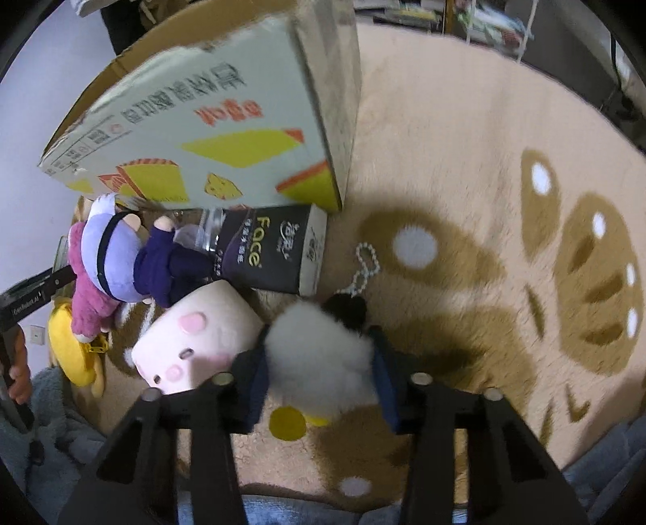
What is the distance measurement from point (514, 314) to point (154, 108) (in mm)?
204

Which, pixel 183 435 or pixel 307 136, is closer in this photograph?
pixel 307 136

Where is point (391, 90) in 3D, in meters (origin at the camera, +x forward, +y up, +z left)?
(0.168, 0.153, -0.059)

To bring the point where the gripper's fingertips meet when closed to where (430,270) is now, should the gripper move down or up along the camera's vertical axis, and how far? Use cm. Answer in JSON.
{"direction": "up", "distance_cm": 3.5}

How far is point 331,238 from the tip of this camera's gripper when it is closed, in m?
0.057

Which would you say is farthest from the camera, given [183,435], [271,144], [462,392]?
[183,435]

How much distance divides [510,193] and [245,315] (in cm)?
18.5

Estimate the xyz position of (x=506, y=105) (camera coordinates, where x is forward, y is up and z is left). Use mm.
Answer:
(145, 152, -173)

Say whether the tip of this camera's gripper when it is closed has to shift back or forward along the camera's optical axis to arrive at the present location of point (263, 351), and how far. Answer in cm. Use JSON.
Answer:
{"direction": "back", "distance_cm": 3.5}

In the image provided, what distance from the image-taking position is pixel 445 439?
0.047m

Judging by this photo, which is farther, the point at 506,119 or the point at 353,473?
the point at 506,119

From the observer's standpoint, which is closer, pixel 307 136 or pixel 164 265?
pixel 307 136

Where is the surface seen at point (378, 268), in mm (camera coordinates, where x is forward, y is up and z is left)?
(138, 0, -32)

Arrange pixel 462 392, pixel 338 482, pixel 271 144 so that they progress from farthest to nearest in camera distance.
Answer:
pixel 338 482 → pixel 271 144 → pixel 462 392

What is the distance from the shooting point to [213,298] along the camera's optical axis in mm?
111

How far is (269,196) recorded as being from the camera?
0.128 metres

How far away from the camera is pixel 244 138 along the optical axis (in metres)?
0.083

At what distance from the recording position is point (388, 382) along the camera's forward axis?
7.5cm

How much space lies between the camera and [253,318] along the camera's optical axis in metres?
0.123

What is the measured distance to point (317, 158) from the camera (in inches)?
3.68

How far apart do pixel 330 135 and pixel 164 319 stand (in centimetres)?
11.1

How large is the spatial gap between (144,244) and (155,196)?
42 millimetres

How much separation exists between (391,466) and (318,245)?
140 millimetres

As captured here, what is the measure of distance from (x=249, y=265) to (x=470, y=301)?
4.89 inches

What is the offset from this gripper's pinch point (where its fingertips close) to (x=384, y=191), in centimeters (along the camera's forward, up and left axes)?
(1.9, 8.5, -3.8)

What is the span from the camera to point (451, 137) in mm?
148

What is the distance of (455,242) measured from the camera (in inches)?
5.23
